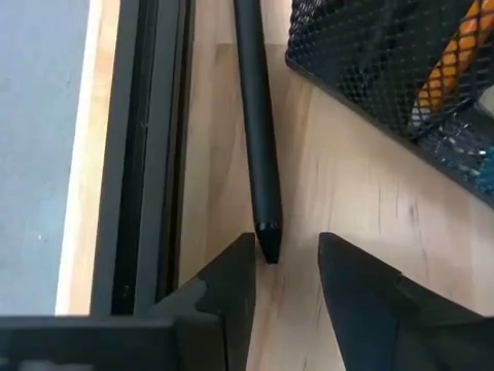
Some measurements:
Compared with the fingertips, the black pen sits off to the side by 1.1 centimetres to the left.
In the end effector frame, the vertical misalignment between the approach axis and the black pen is 4.1 centimetres up.
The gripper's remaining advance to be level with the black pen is 1.4 centimetres.
